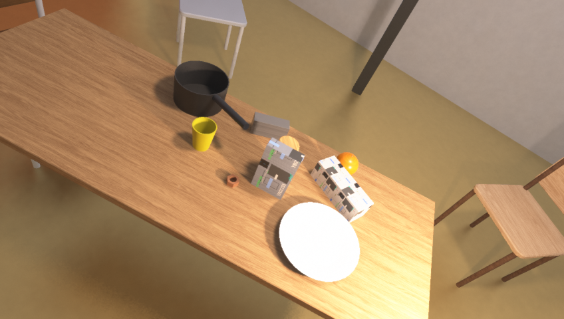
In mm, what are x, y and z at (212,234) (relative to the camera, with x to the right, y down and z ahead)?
(-173, 188, 845)

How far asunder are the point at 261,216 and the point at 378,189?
0.435 m

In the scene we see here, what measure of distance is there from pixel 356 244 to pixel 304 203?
0.180 m

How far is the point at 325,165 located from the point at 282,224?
236 millimetres

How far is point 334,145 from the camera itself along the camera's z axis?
246.8cm

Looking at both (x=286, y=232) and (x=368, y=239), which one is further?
(x=368, y=239)

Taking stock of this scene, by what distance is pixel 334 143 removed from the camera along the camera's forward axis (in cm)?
247.6

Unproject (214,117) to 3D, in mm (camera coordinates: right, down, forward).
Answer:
(-221, -138, 1112)

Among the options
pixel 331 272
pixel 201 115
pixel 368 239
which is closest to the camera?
pixel 331 272

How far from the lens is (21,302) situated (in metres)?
1.307

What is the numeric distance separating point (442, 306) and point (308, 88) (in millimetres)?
1821

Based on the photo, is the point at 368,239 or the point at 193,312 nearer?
the point at 368,239

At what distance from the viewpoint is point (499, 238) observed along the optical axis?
236.8 centimetres

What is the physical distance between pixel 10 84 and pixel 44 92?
0.287 ft

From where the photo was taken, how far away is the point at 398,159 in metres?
2.593

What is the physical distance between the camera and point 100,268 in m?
1.470

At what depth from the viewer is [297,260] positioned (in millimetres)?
855

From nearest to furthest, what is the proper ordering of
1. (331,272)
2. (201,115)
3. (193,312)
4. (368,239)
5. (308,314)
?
(331,272) → (368,239) → (201,115) → (193,312) → (308,314)

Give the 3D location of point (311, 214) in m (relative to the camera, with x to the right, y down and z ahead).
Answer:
(0.084, 0.158, 0.967)

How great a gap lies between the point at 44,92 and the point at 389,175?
2.086 metres

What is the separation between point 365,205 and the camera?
0.970m

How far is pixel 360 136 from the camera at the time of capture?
8.623ft
